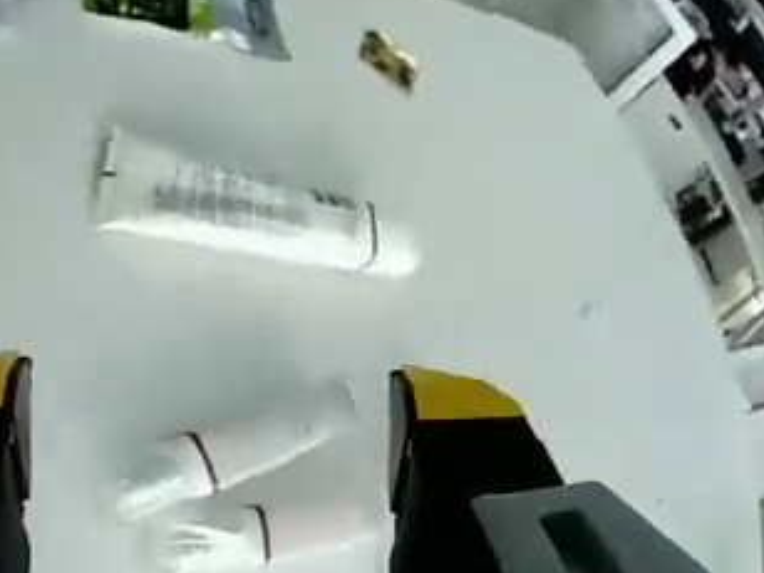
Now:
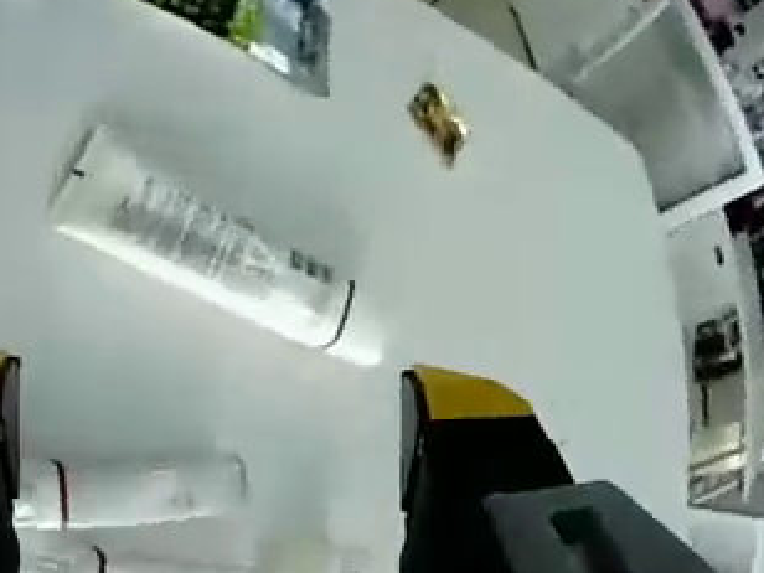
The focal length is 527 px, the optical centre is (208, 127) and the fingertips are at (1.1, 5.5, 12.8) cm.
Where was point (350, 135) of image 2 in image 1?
[320, 87]
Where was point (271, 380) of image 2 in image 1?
[333, 305]
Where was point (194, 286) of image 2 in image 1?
[241, 243]
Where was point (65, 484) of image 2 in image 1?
[204, 449]
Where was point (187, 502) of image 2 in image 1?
[307, 431]
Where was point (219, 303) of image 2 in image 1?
[267, 253]
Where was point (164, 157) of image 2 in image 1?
[176, 141]
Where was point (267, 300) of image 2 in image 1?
[306, 238]
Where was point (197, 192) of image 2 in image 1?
[217, 162]
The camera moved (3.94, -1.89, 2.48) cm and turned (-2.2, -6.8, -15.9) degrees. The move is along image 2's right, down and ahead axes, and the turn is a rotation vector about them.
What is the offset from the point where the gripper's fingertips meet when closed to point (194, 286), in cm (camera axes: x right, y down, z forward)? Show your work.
Match in image 1: (241, 243)
Lens distortion: small
Without the rotation = (241, 243) rotated by (2.2, 6.8, 15.9) degrees = (273, 237)
Shift in x = 273 - 194 = 79 px
Pixels from centre = 273 - 208 = 65 px
Depth = (focal length * move right - pixels from centre * move ahead) / shift = (527 * 3.94 - 65 * 2.48) / 79 = (2076.38 - 161.2) / 79 = 1915.18 / 79 = 24.2 cm
Right of the camera ≈ -0.6 cm
Down from the camera ≈ 7.6 cm
From the fingertips = (right, down, depth) - fingertips = (-0.6, 7.6, 24.2) - (1.1, 5.5, 12.8) = (-1.7, 2.1, 11.4) cm
Would the fingertips close on that exact spot? no
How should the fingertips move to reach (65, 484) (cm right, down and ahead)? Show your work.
Match in image 1: (204, 449)
Lens distortion: too large to triangulate
Depth by eye ≈ 15.8 cm
Right of the camera ≈ -5.3 cm
Down from the camera ≈ 13.4 cm
From the fingertips = (right, down, depth) - fingertips = (-5.3, 13.4, 15.8) - (1.1, 5.5, 12.8) = (-6.4, 7.9, 3.0) cm
Would the fingertips close on that exact spot? no
